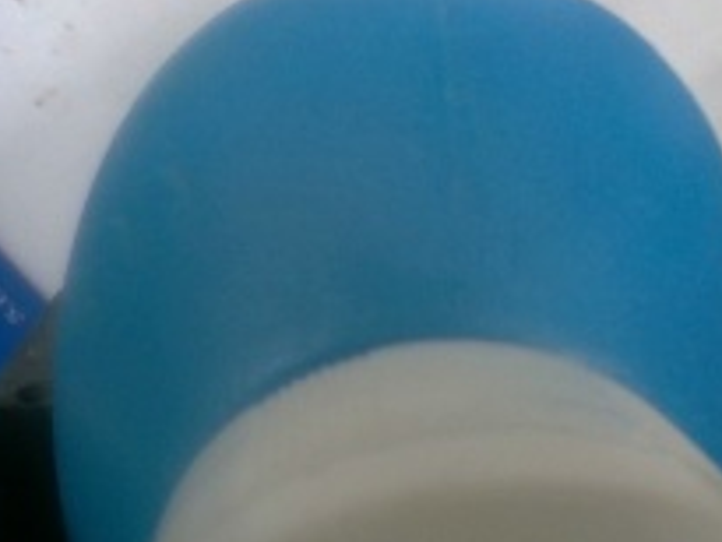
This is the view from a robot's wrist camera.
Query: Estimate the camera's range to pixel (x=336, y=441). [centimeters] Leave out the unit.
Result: 6.1
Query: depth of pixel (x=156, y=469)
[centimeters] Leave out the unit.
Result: 7.8
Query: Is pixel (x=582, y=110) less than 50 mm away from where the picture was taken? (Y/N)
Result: N.
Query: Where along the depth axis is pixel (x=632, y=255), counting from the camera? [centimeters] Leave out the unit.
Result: 8.2
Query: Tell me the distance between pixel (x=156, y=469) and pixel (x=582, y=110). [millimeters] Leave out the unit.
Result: 59
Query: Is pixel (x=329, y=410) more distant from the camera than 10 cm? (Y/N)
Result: N.
